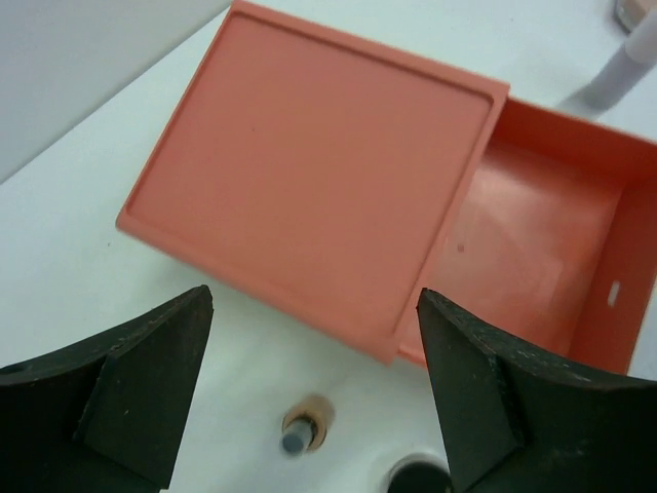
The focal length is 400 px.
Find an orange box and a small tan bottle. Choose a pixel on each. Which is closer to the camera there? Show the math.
Orange box: pixel (309, 196), depth: about 25.6 cm
Small tan bottle: pixel (306, 425), depth: about 28.9 cm
Comparison: 25.6 < 28.9
Closer: orange box
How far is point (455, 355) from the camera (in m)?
0.107
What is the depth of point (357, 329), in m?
0.234
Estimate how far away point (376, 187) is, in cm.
25.1
